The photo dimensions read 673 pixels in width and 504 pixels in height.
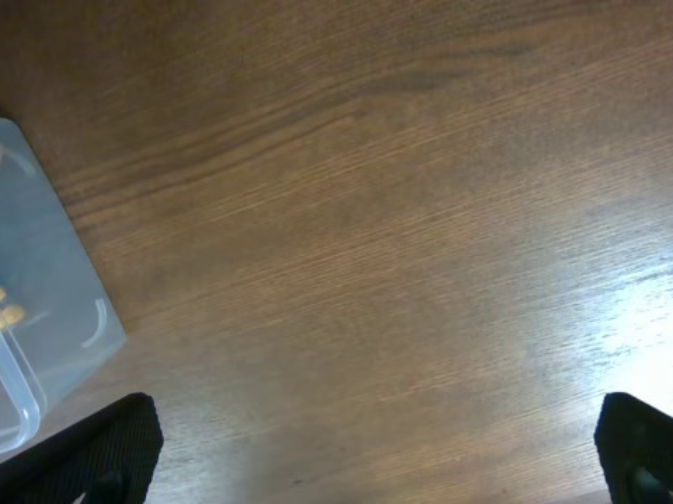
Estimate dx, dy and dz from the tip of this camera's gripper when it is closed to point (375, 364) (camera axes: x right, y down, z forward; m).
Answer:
(0.019, 0.042, 0.213)

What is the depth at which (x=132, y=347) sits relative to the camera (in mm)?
333

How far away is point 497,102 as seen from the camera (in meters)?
0.256

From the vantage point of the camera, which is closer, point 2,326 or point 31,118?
point 2,326

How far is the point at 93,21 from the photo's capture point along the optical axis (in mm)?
282

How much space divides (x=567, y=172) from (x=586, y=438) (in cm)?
18.2

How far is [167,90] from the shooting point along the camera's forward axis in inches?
11.21

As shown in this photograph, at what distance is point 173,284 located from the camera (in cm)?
31.6

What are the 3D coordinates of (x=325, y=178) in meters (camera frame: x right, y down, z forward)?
(-0.006, -0.045, 0.282)

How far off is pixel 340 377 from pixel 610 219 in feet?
0.658

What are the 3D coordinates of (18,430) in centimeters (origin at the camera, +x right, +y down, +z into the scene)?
(-16.1, 9.1, 24.3)

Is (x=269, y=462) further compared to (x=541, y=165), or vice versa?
(x=269, y=462)

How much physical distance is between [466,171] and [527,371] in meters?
0.139

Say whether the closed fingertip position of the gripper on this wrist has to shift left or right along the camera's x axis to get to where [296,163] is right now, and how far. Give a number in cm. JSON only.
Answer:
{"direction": "left", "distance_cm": 3.1}

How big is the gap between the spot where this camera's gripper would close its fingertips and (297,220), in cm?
20.7

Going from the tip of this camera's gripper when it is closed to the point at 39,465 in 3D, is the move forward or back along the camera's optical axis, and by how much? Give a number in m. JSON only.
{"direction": "back", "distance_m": 0.025}

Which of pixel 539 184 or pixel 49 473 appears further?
pixel 539 184

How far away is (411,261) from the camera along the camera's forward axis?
286 millimetres

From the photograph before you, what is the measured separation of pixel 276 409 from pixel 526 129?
0.249 meters

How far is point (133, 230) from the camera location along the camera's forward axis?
31.1cm

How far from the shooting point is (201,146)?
0.951 feet

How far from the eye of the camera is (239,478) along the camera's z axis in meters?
0.347

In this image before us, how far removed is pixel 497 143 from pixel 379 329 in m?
0.139

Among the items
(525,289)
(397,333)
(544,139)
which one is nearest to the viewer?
(544,139)

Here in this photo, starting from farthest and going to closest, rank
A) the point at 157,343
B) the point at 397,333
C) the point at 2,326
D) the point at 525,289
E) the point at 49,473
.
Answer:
1. the point at 157,343
2. the point at 397,333
3. the point at 525,289
4. the point at 2,326
5. the point at 49,473

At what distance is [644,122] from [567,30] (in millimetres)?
69

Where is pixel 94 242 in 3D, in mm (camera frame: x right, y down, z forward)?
(-162, -6, 318)
